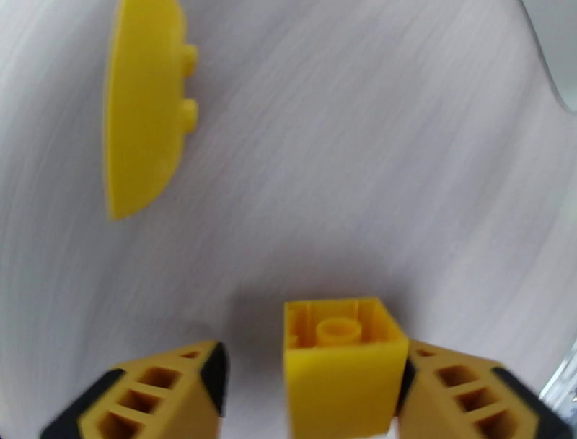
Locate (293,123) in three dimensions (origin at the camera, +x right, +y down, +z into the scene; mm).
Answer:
(-1, -29, 90)

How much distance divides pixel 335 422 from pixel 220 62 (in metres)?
0.112

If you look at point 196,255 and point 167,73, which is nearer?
point 167,73

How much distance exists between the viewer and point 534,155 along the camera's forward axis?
9.7cm

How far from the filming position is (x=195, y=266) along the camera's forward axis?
9.3 centimetres

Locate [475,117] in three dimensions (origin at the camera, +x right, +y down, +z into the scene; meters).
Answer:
(0.067, -0.037, 0.094)

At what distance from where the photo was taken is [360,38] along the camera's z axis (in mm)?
89

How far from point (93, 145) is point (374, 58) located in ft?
0.336

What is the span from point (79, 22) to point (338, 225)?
0.138 meters

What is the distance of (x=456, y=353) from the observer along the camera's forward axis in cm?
7.2

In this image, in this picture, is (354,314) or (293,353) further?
(354,314)

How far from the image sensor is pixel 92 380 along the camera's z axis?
95 millimetres

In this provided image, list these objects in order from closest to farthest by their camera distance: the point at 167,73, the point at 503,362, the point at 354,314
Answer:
1. the point at 167,73
2. the point at 354,314
3. the point at 503,362

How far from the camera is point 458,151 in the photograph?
94 mm

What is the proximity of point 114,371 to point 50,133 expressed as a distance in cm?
9.2

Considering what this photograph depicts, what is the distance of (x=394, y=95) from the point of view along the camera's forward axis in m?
0.091

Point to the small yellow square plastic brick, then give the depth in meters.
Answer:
(342, 361), 0.063 meters

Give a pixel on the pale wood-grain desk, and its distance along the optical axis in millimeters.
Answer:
(360, 180), 93 millimeters

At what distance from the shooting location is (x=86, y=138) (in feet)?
0.282
